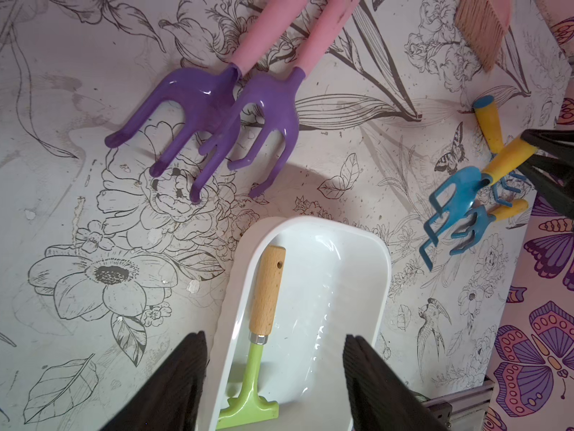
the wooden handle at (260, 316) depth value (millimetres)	229
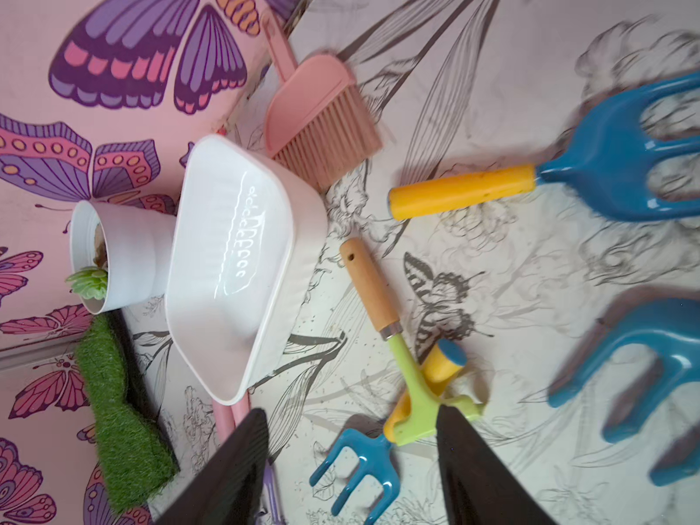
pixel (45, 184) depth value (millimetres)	359
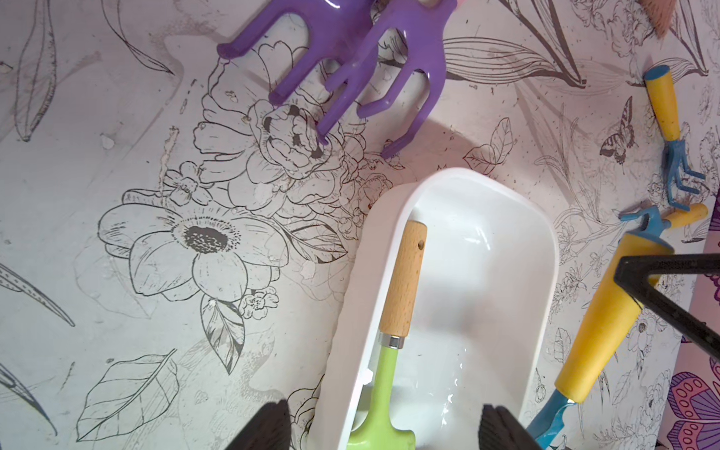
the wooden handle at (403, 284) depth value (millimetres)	240
